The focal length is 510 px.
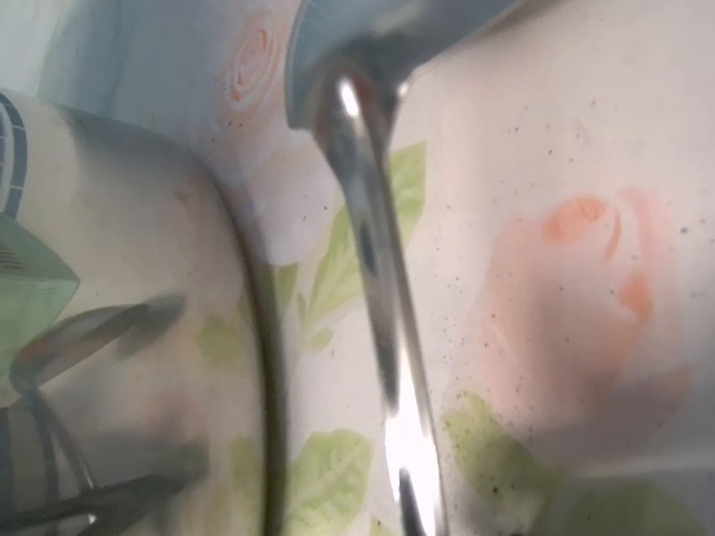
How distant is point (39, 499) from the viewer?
0.12 metres

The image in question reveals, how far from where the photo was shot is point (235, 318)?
16.1 centimetres

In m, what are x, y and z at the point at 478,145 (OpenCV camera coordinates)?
(0.028, -0.026, 0.112)

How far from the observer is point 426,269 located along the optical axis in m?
0.12

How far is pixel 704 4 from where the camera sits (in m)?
0.08

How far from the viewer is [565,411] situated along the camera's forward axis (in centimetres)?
9.1

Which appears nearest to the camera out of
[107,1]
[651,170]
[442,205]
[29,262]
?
[651,170]

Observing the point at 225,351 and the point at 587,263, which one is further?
the point at 225,351

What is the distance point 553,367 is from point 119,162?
148 mm

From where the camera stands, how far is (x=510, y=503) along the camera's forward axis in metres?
0.10

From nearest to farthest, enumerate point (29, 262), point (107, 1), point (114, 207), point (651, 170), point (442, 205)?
point (651, 170) → point (442, 205) → point (29, 262) → point (114, 207) → point (107, 1)

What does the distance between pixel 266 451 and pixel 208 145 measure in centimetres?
11.7

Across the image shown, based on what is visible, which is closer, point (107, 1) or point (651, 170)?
point (651, 170)

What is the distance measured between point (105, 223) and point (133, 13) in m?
0.20

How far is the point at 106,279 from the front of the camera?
14.8cm

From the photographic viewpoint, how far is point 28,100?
0.608ft

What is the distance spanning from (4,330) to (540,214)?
0.12 m

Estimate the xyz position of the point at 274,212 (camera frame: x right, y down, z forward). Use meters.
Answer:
(-0.026, -0.017, 0.177)

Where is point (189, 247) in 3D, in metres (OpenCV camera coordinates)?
(-0.049, -0.006, 0.167)

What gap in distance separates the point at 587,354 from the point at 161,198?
0.453 ft

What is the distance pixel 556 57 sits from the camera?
0.10 metres

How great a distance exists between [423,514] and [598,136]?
73mm

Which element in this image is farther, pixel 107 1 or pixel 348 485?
pixel 107 1
